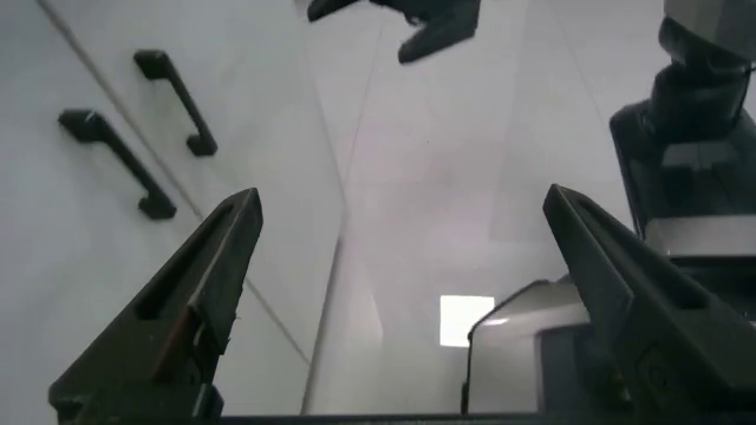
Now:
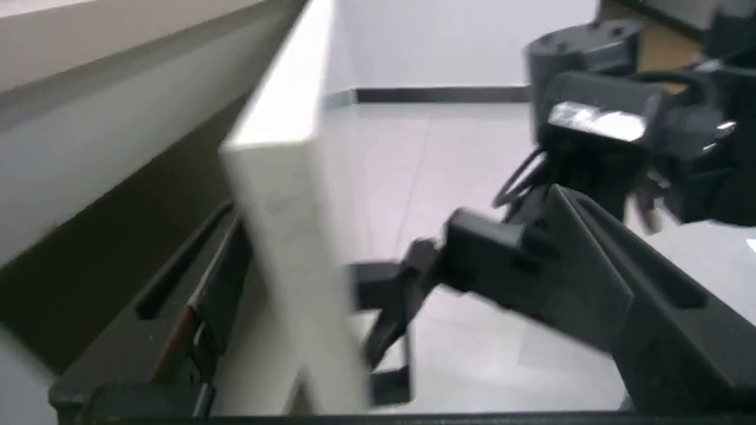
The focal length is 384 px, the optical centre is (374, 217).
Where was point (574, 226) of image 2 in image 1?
on the gripper
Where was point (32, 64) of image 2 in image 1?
out of view
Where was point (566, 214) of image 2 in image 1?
on the gripper
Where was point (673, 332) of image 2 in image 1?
on the gripper
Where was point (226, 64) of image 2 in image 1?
out of view
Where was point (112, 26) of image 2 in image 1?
out of view
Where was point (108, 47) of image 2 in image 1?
out of view
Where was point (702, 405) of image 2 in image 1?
on the gripper
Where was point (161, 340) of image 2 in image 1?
on the gripper
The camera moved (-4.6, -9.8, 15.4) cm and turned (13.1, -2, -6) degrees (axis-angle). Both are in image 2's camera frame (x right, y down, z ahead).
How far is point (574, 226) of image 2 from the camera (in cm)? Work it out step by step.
Match in image 1: it moves with the camera, so can't triangulate
Depth ≈ 10.4 cm
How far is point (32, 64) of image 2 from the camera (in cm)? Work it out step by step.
Match in image 1: out of view, so can't triangulate
Depth ≈ 12.3 cm
